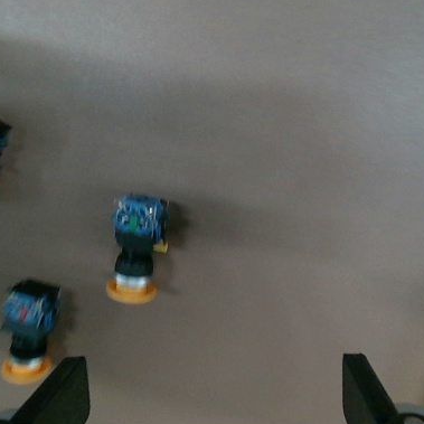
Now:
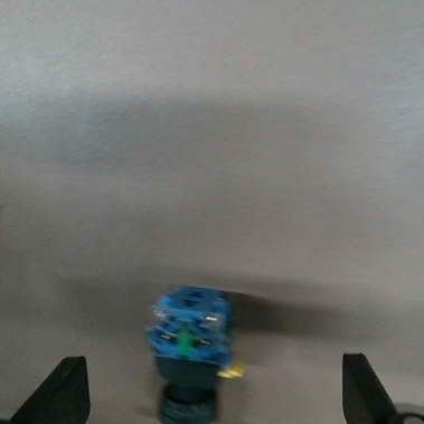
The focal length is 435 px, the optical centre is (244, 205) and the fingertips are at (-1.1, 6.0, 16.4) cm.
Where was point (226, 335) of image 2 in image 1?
[159, 222]
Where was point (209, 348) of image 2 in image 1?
[148, 229]
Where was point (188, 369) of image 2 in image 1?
[134, 240]
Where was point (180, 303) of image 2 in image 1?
[134, 199]
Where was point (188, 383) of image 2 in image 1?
[134, 249]
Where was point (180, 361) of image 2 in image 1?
[129, 235]
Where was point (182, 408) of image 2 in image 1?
[129, 263]
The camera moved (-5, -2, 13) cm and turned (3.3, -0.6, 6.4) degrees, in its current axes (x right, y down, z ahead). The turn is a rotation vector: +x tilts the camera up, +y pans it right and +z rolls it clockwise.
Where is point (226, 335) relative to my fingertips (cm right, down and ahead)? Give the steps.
In image 1: (159, 222)
Lens distortion: small
Without the rotation = (159, 222) rotated by (-3.3, 0.6, -6.4) degrees = (167, 256)
Parallax in y = 256 − 335 = -79 px
Pixels from centre = 256 − 205 = 51 px
Depth = (focal length × move down − pixels from centre × move ahead) / parallax = (435 × (-2) − 51 × 13) / (-79) = (-870 − 663) / (-79) = -1533 / (-79) = 19.4 cm
Right of the camera = (x − centre x) × depth / focal length = (226 − 244) × 19.4 / 435 = -0.8 cm
Down from the camera = (y − centre y) × depth / focal length = (335 − 205) × 19.4 / 435 = 5.8 cm
From the fingertips = (right, down, depth) − fingertips = (-0.8, 5.8, 19.4) − (-1.1, 6.0, 16.4) = (0.3, -0.2, 3.0) cm
Between the fingers? no
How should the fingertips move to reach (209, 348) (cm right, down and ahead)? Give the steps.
In image 1: (148, 229)
Lens distortion: small
Without the rotation = (148, 229) rotated by (-3.3, 0.6, -6.4) degrees = (157, 264)
Parallax in y = 264 − 348 = -84 px
Pixels from centre = 264 − 205 = 59 px
Depth = (focal length × move down − pixels from centre × move ahead) / parallax = (435 × (-2) − 59 × 13) / (-84) = (-870 − 767) / (-84) = -1637 / (-84) = 19.5 cm
Right of the camera = (x − centre x) × depth / focal length = (209 − 244) × 19.5 / 435 = -1.6 cm
Down from the camera = (y − centre y) × depth / focal length = (348 − 205) × 19.5 / 435 = 6.4 cm
From the fingertips = (right, down, depth) − fingertips = (-1.6, 6.4, 19.5) − (-1.1, 6.0, 16.4) = (-0.5, 0.4, 3.1) cm
Between the fingers? no
